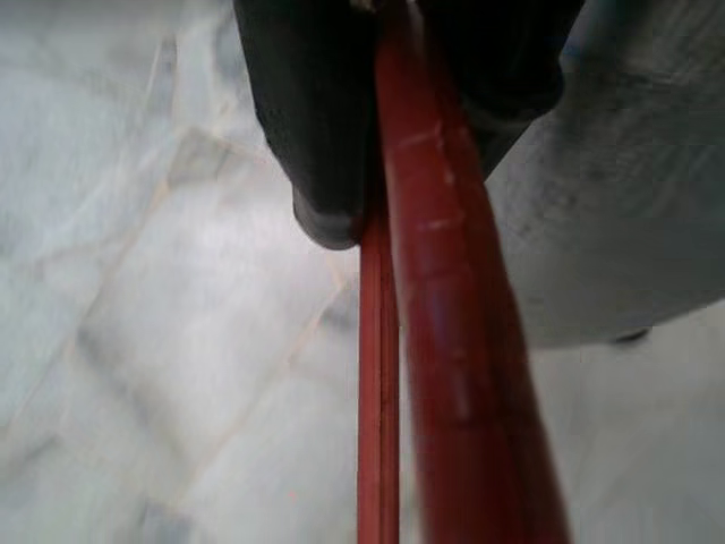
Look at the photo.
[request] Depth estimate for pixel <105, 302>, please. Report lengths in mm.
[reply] ~607mm.
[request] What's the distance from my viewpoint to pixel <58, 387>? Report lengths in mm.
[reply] ~586mm.
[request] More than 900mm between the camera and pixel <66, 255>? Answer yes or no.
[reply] No.
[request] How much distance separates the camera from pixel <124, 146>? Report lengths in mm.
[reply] ~649mm.
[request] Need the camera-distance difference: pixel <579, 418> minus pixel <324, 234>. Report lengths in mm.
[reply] ~461mm.
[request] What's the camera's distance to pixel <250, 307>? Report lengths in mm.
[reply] ~597mm.
